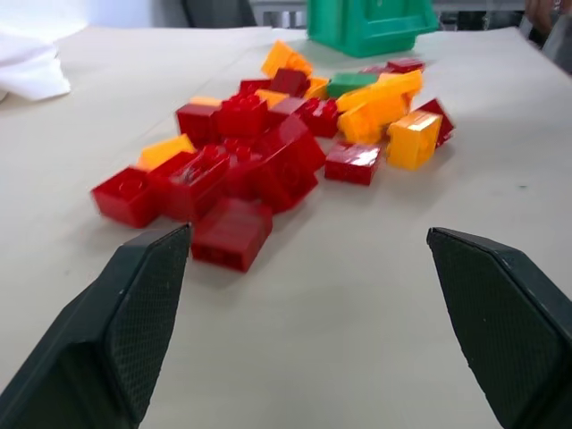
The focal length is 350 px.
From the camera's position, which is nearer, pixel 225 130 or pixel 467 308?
pixel 467 308

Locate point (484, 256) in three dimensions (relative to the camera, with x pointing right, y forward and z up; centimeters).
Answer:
(4.4, 7.6, -0.9)

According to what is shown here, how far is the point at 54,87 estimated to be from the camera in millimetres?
401

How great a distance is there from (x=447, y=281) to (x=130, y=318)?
77 millimetres

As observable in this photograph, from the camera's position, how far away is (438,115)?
0.782 ft

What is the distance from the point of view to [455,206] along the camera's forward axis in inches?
8.34

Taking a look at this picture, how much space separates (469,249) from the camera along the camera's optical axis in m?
0.082

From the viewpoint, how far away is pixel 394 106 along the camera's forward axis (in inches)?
10.32

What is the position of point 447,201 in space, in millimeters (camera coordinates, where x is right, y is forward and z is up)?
(101, 216, 9)

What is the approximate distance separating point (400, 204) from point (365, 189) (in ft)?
0.081

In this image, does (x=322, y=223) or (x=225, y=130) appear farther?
(x=225, y=130)

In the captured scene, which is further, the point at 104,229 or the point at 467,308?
the point at 104,229

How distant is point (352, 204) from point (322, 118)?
8.6 cm

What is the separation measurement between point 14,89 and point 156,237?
1.440 feet

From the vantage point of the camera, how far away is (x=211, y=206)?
200mm

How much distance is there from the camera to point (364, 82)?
305mm

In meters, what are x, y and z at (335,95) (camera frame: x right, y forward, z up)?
(0.046, 0.316, 0.109)

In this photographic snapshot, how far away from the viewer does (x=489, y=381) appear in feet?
0.240

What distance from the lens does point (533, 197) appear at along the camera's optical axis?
8.47 inches

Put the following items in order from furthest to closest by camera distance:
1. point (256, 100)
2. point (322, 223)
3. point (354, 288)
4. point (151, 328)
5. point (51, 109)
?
point (51, 109) → point (256, 100) → point (322, 223) → point (354, 288) → point (151, 328)

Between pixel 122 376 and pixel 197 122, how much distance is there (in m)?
0.221

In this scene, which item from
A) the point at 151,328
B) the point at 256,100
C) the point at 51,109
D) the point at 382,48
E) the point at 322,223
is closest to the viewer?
the point at 151,328

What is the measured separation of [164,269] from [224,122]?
0.188m
